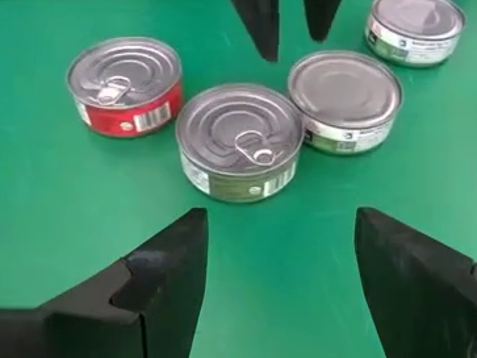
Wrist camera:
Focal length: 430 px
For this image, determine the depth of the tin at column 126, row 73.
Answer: around 31.9 cm
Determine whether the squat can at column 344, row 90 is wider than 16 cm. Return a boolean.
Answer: false
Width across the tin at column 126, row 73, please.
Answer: around 8.0 cm
